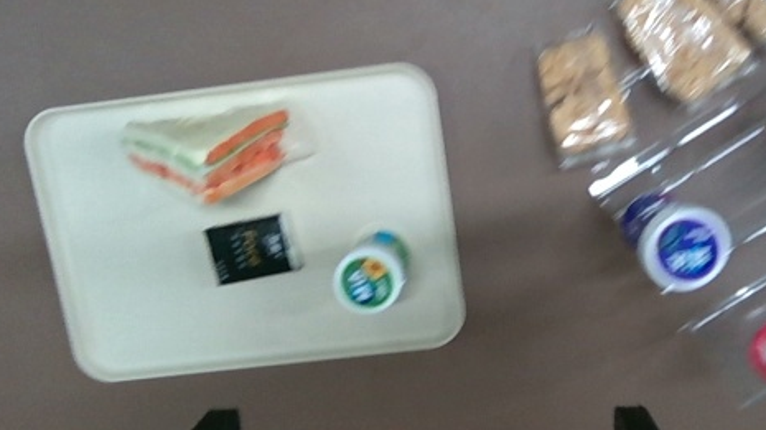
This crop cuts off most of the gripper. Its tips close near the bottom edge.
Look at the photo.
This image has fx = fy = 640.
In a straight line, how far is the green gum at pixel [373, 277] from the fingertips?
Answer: 14.7 in
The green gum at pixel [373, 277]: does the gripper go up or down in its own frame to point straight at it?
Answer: down
